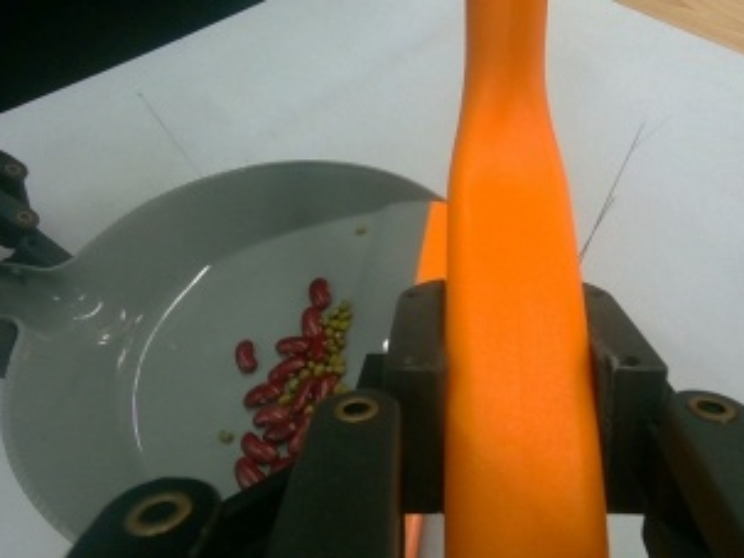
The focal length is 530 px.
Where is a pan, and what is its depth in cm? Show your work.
Location: (126, 387)
Opposite edges: (171, 191), (242, 432)
Apparent size = √((242 - 171)² + (432 - 191)²) = 251 px
Actual size ≈ 10.8 cm
Distance from the camera = focal length × actual size / apparent size = 530 × 10.8 / 251 = 22.8 cm
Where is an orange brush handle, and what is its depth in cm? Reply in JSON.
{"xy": [524, 505], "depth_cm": 7.3}
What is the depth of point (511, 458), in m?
0.076
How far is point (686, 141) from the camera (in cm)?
28.0
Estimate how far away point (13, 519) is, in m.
0.199
